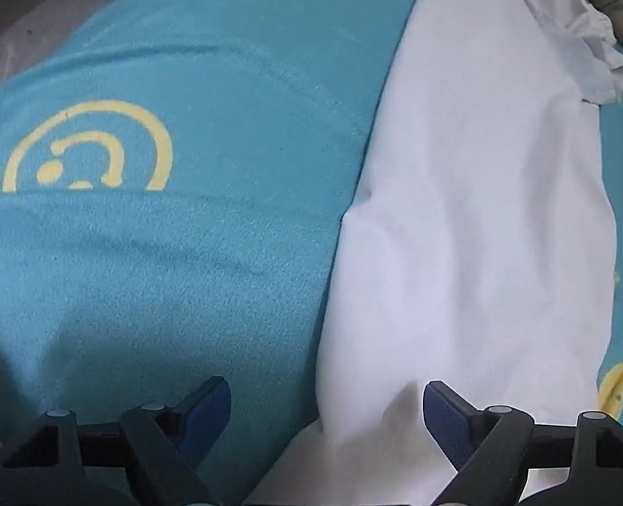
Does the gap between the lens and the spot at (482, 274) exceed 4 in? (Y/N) Y
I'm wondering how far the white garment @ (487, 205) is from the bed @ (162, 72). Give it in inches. It's about 7.3 in.
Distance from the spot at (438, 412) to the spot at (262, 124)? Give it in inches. The distance is about 5.9 in.
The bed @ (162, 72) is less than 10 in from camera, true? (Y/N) Y
